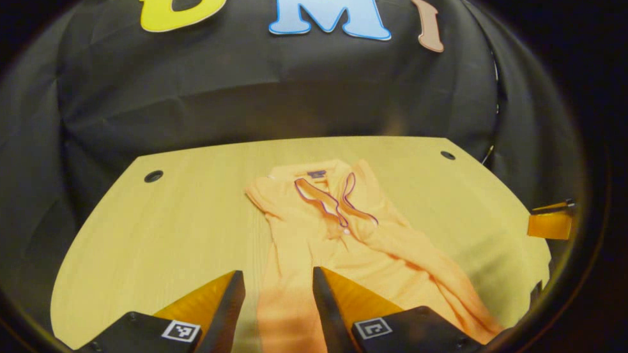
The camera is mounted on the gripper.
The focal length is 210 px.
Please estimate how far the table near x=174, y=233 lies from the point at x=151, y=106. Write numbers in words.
fifty-two centimetres
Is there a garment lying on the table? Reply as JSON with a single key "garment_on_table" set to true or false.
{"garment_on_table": true}
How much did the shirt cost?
Can't tell the shirt's price from a photo.
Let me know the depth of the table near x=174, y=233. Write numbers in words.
twenty-seven centimetres
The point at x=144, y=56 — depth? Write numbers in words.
thirty-eight centimetres
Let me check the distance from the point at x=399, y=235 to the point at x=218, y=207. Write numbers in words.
thirty-one centimetres
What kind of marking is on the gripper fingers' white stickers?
black square fiducial-style markers
